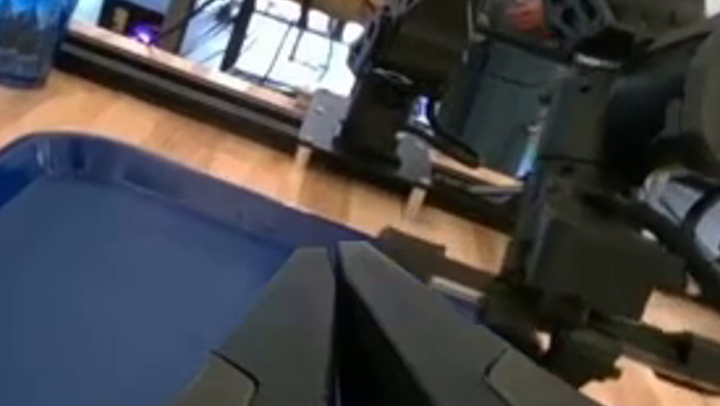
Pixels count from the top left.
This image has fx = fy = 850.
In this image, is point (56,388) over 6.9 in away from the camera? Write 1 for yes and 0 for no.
1
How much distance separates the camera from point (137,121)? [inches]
approximately 27.9 in
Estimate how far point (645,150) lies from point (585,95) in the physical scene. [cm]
approximately 5.2 cm
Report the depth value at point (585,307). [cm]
approximately 42.0 cm
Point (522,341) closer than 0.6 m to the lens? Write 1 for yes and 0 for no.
1
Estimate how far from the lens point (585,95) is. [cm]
approximately 43.5 cm
